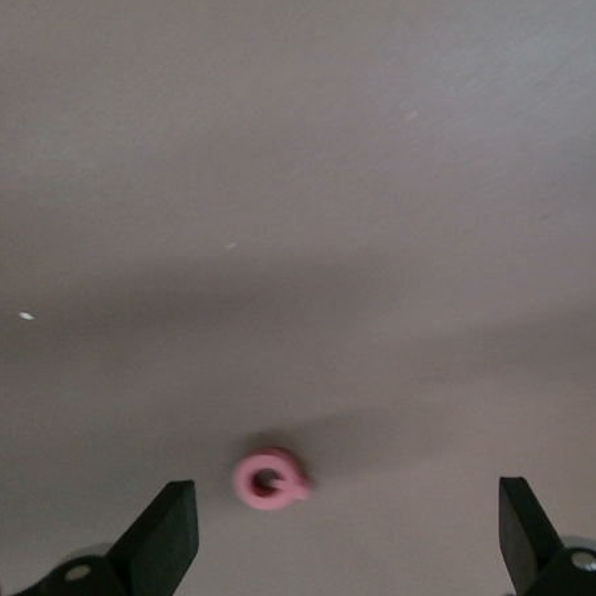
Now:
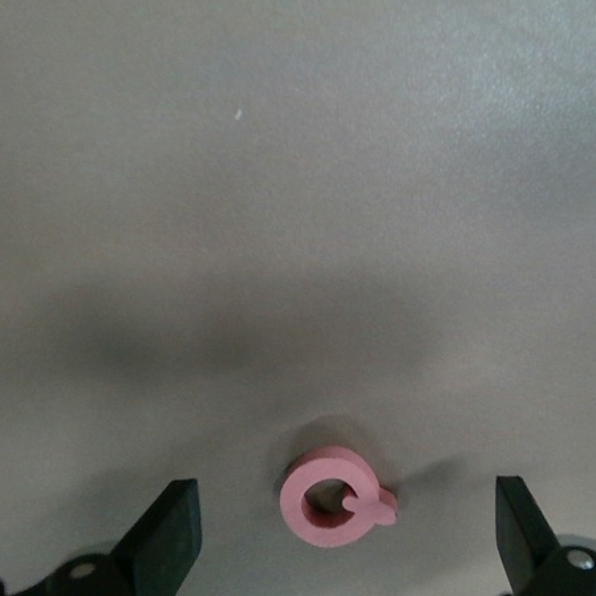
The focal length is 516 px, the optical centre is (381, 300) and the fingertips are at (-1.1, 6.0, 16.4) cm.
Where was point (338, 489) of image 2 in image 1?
[271, 474]
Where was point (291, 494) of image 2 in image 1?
[241, 475]
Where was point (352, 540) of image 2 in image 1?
[279, 507]
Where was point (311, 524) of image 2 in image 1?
[252, 495]
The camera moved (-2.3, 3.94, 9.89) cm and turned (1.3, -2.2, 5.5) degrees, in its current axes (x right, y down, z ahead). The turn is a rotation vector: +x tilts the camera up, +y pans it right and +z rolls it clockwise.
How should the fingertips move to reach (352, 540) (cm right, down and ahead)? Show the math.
In image 1: (279, 507)
Lens distortion: small
Corrected for the turn = (279, 507) rotated by (-1.3, 2.2, -5.5) degrees = (319, 527)
Disparity in x = 319 - 352 = -33 px
Pixels from centre = 319 - 381 = -62 px
Depth = (focal length · move right - pixels from centre · move ahead) / disparity = (516 · (-2.3) - (-62) · 9.89) / (-33) = (-1186.8 - (-613.18)) / (-33) = -573.62 / (-33) = 17.4 cm
Right of the camera = (x - centre x) · depth / focal length = (352 - 381) · 17.4 / 516 = -1.0 cm
Down from the camera = (y - centre y) · depth / focal length = (540 - 300) · 17.4 / 516 = 8.1 cm
Offset = (right, down, depth) - fingertips = (-1.0, 8.1, 17.4) - (-1.1, 6.0, 16.4) = (0.1, 2.1, 1.0) cm
Is that point where the fingertips would close? no
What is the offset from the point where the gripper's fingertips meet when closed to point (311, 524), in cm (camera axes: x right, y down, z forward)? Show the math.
In image 1: (252, 495)
Lens distortion: small
Corrected for the turn = (252, 495) rotated by (-1.3, 2.2, -5.5) degrees = (292, 517)
Disparity in x = 292 - 311 = -19 px
Pixels from centre = 292 - 381 = -89 px
Depth = (focal length · move right - pixels from centre · move ahead) / disparity = (516 · (-2.3) - (-89) · 9.89) / (-19) = (-1186.8 - (-880.21)) / (-19) = -306.59 / (-19) = 16.1 cm
Right of the camera = (x - centre x) · depth / focal length = (311 - 381) · 16.1 / 516 = -2.2 cm
Down from the camera = (y - centre y) · depth / focal length = (524 - 300) · 16.1 / 516 = 7.0 cm
Offset = (right, down, depth) - fingertips = (-2.2, 7.0, 16.1) - (-1.1, 6.0, 16.4) = (-1.1, 1.0, -0.3) cm
Is that point where the fingertips would close? maybe
